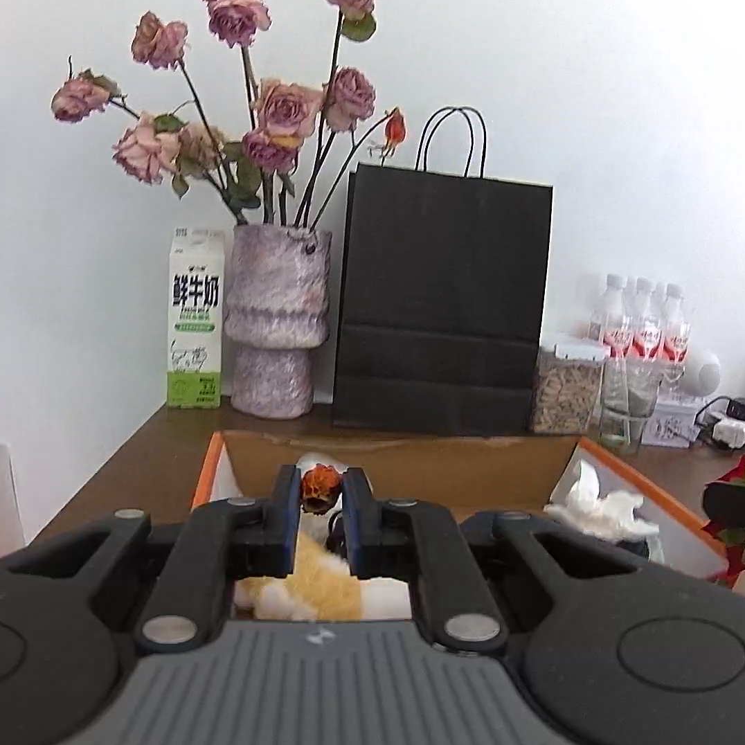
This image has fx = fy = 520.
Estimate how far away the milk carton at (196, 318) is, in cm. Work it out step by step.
Actual span ≈ 7.0 cm
Edge pixels: (168, 317), (221, 319)
Apparent span = √((221 - 168)² + (319 - 317)²) = 53 px
Distance = focal length × actual span / apparent span = 520 × 7.0 / 53 = 68.7 cm
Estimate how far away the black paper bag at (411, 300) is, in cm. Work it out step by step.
Actual span ≈ 26.0 cm
Edge pixels: (339, 294), (543, 312)
Apparent span = √((543 - 339)² + (312 - 294)²) = 205 px
Distance = focal length × actual span / apparent span = 520 × 26.0 / 205 = 66.0 cm
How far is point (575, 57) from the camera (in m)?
0.655
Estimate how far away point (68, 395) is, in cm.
79.0
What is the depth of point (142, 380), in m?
0.779
